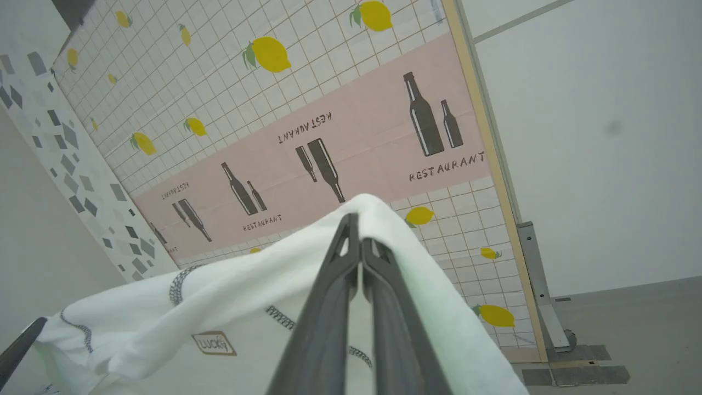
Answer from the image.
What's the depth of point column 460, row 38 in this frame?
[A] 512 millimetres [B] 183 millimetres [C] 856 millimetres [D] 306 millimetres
[A] 512 millimetres
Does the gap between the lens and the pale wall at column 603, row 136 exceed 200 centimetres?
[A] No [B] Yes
[A] No
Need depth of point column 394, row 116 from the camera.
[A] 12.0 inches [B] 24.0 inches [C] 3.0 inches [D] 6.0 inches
[B] 24.0 inches
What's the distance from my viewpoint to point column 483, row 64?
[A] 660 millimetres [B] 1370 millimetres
[A] 660 millimetres
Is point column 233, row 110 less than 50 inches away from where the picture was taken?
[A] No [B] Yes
[B] Yes
